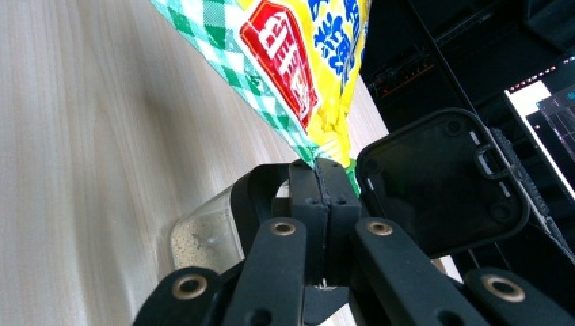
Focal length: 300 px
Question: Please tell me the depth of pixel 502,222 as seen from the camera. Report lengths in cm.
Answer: The depth is 14.7 centimeters.

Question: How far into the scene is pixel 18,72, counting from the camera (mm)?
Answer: Approximately 160 millimeters.

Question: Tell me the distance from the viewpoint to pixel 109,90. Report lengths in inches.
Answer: Approximately 7.6 inches.

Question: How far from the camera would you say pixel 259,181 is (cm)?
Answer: Its depth is about 13.5 centimeters.

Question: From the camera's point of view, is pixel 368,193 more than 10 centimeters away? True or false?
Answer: True.

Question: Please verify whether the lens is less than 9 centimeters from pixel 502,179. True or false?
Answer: False.

